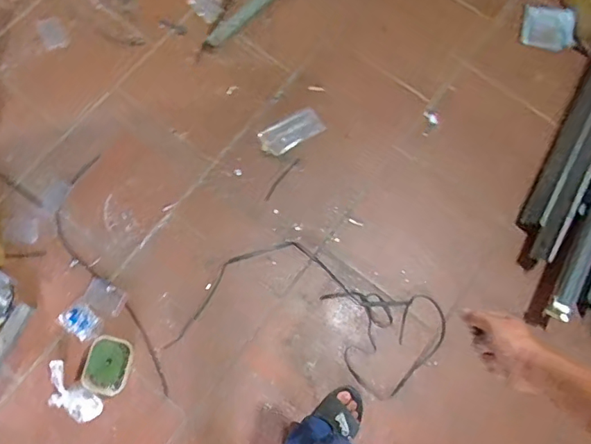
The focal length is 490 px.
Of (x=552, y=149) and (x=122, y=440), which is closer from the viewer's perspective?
(x=122, y=440)

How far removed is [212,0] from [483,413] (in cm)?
145.1

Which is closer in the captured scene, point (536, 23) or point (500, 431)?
point (500, 431)

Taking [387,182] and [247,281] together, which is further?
[387,182]

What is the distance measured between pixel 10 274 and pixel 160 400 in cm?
53.0

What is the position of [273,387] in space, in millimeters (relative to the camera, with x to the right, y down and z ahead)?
(-60, 436, 1289)

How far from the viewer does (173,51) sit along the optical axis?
1.556 meters

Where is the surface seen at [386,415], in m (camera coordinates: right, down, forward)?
(0.237, 0.510, 1.319)

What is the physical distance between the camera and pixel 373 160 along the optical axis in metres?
1.530

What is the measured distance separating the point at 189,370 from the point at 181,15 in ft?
3.524

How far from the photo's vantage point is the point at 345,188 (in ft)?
4.887

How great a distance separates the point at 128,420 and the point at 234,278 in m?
0.461

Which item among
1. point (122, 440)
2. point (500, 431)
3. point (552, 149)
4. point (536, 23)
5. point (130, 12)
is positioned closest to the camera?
point (122, 440)

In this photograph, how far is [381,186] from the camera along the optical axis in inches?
60.48

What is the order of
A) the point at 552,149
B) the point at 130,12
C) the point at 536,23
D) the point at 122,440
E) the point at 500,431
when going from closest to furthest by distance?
the point at 122,440, the point at 500,431, the point at 130,12, the point at 552,149, the point at 536,23

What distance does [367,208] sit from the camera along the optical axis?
4.942 feet

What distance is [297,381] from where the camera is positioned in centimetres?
131.3

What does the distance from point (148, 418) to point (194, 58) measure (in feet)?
3.563

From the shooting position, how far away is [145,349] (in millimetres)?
1257

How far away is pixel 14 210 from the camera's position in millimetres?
1299

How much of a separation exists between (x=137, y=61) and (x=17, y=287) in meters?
0.796

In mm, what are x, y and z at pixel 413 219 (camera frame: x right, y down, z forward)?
(360, -7, 1576)

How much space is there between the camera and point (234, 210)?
141.1cm
